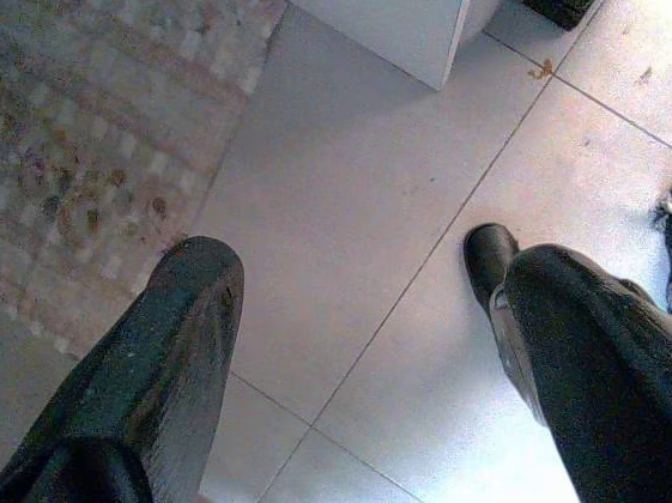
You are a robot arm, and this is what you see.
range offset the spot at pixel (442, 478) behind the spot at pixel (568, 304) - 596 mm.
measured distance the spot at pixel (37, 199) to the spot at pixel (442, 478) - 704 mm.
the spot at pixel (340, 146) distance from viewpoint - 623 mm.
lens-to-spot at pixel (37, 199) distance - 719 mm.
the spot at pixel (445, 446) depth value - 666 mm.
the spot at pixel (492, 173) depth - 596 mm.
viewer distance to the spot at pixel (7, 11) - 683 mm.
